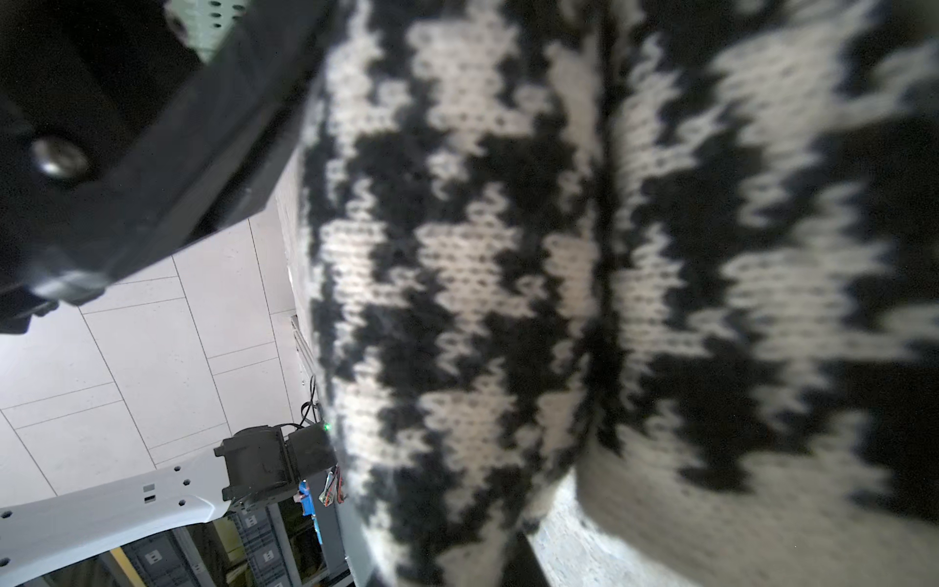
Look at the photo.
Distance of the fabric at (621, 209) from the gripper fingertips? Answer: Approx. 0.082 meters
